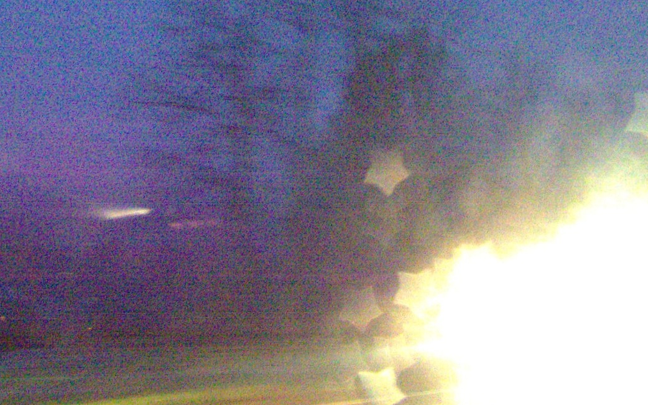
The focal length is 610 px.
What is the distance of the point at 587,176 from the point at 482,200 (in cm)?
4115

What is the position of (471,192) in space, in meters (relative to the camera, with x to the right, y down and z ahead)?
(4.07, -0.25, 17.05)

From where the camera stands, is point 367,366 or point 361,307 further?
point 361,307

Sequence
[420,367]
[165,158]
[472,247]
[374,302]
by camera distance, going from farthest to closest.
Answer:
1. [472,247]
2. [374,302]
3. [165,158]
4. [420,367]

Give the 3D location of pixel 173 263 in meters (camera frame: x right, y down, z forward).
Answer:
(-4.66, 1.81, 18.75)

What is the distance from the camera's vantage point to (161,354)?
1094 cm

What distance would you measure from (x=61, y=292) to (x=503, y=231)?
3740cm

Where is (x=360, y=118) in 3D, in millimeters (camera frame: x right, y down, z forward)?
(1001, -2214, 17163)

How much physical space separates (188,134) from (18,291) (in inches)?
249

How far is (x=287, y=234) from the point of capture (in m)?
17.1

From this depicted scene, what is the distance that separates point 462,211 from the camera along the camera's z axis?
4485cm

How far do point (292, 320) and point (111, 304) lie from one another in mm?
5124

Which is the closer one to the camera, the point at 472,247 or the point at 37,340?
the point at 37,340

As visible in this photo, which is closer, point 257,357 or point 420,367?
point 420,367

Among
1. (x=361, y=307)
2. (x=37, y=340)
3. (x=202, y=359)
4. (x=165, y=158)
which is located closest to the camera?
(x=202, y=359)

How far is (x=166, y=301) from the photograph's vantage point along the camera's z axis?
1694 centimetres

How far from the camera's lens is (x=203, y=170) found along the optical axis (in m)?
18.0

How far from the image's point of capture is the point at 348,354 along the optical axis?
10.5 meters

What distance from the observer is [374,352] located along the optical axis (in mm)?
10570

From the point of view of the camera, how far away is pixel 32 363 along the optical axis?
1033cm

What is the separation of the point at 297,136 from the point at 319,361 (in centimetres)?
834

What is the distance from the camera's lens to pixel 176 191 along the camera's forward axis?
16.7 meters

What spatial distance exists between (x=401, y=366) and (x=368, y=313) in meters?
10.3
